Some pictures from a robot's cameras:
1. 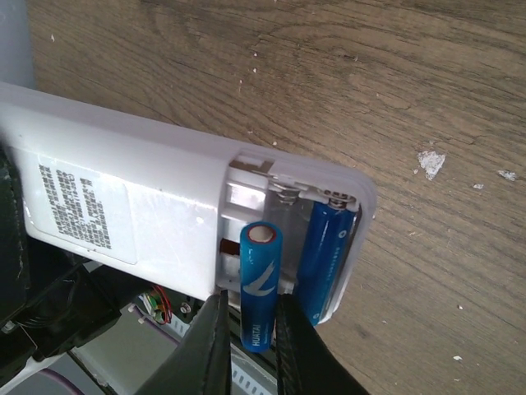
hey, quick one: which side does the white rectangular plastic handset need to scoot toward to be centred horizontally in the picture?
right
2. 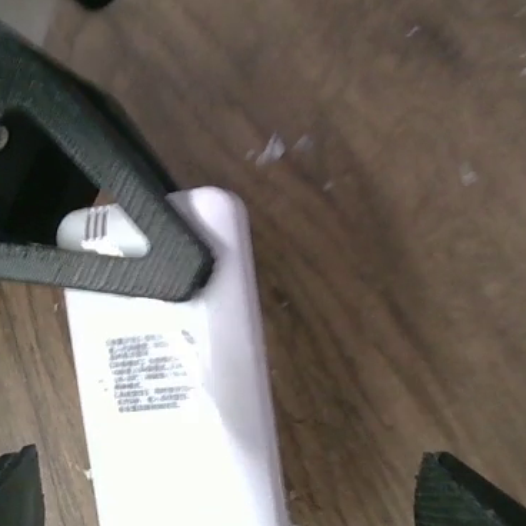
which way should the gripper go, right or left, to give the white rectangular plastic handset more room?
right
